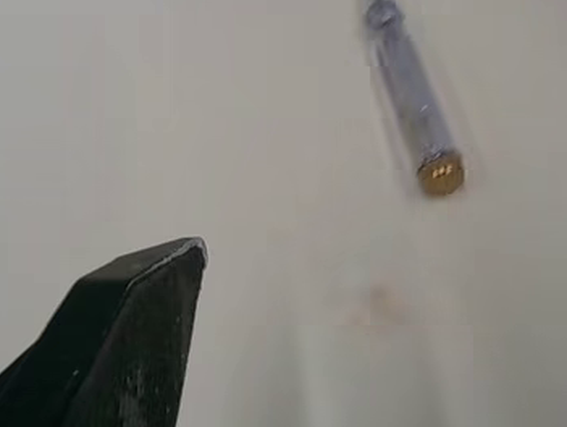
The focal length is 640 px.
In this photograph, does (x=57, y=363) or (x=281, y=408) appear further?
(x=281, y=408)

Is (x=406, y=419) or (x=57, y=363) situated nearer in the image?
(x=57, y=363)

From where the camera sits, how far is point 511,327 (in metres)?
0.154

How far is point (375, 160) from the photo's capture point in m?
0.185

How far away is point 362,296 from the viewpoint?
0.165 meters

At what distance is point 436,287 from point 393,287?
0.037 feet

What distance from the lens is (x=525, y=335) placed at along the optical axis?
0.153 meters

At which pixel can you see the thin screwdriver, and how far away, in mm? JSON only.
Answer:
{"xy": [403, 83], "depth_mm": 191}

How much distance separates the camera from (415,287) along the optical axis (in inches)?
6.46

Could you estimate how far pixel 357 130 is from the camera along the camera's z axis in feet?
0.628

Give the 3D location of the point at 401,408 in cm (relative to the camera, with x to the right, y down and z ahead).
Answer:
(2.8, 4.6, 15.0)

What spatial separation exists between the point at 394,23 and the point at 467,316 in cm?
10.0

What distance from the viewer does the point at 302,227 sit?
0.582 feet

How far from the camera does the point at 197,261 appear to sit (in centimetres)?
10.1

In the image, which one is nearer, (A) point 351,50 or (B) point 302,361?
(B) point 302,361

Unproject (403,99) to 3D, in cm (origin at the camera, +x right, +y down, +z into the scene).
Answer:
(3.7, -3.4, 18.9)

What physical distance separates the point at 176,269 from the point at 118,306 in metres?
0.018

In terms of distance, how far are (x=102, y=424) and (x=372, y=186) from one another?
125mm
